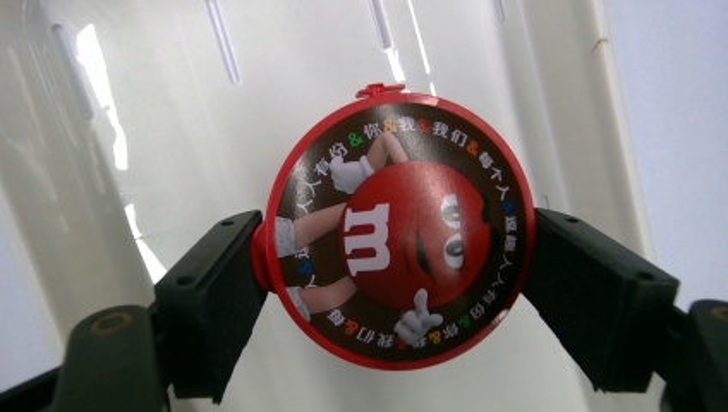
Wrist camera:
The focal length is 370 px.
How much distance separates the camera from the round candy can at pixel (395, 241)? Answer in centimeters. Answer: 7.8
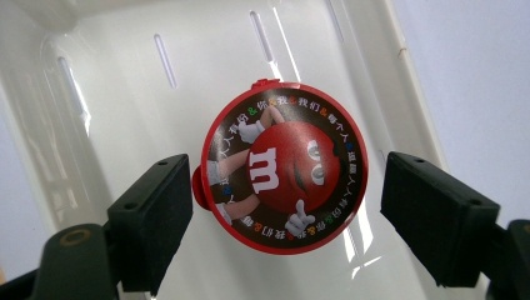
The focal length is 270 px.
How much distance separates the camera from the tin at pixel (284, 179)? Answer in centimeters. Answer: 9.9
